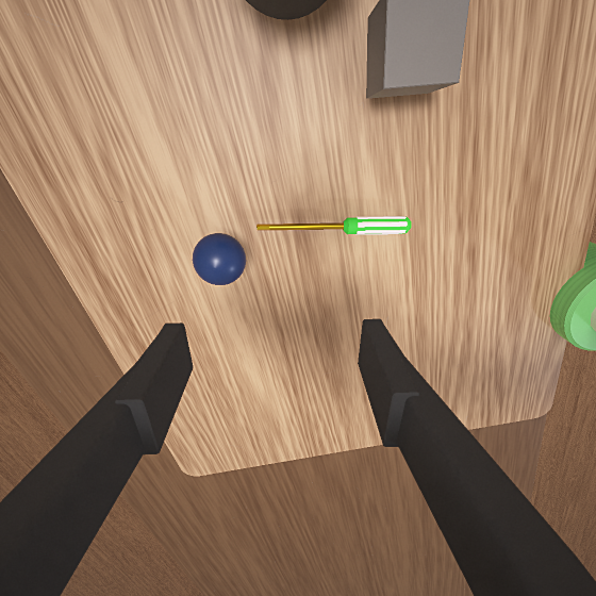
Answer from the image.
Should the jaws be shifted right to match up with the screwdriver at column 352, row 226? Yes
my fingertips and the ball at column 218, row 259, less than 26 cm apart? Yes
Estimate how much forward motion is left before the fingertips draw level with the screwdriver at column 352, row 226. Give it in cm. The screwdriver at column 352, row 226: 12.1 cm.
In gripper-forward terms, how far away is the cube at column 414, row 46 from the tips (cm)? Still 9.5 cm.
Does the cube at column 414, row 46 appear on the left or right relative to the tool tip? That's right.
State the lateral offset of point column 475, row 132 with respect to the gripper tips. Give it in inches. I'd say 5.6 in to the right.
